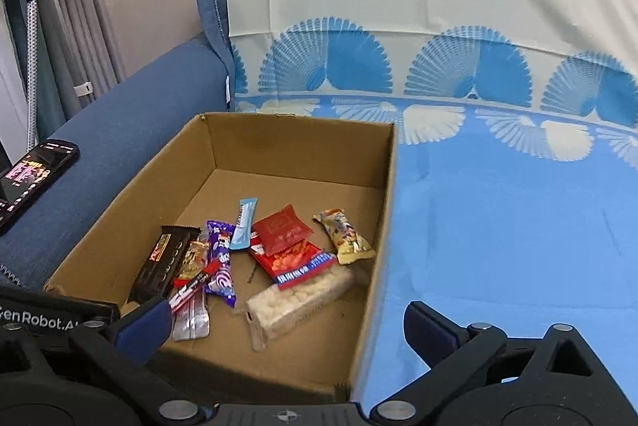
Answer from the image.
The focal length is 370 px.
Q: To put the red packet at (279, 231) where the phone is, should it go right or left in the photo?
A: left
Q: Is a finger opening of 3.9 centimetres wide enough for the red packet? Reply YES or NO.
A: NO
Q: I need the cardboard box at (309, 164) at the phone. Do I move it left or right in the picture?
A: left
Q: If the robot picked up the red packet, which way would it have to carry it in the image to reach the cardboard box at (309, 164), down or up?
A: up
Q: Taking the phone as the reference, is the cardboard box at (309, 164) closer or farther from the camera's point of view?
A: farther
